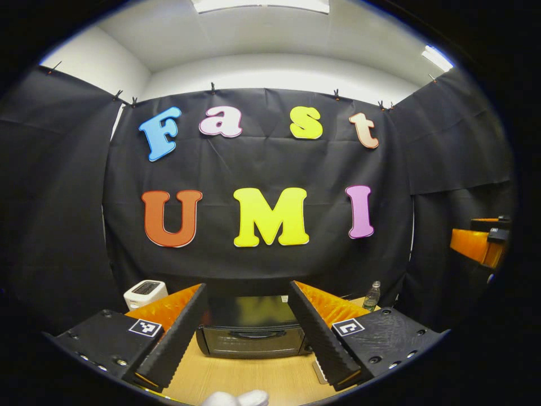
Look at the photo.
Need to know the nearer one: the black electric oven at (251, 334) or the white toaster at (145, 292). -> black electric oven
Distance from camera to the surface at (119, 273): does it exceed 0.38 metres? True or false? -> true
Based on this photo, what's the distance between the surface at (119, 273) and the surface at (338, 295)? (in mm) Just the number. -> 1139
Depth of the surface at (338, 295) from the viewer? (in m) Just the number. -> 0.750
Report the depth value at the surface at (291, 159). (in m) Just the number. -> 0.867
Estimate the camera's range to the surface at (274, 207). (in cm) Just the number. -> 80.7
